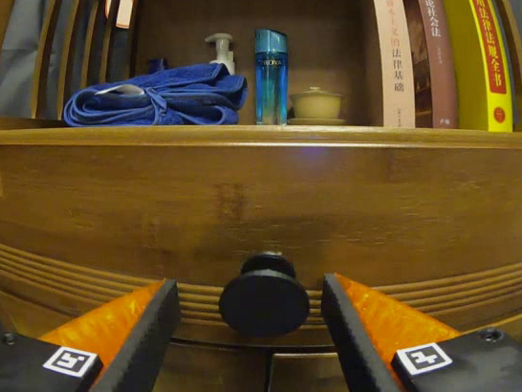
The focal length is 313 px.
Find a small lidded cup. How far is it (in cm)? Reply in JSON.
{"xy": [314, 104], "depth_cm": 49.7}
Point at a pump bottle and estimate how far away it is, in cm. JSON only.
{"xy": [222, 52], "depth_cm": 54.2}
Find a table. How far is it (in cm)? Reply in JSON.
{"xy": [278, 135], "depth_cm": 17.7}
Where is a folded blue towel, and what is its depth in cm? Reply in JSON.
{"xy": [158, 98], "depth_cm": 31.2}
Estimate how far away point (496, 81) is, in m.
0.287
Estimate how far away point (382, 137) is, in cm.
17.1
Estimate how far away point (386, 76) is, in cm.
38.1
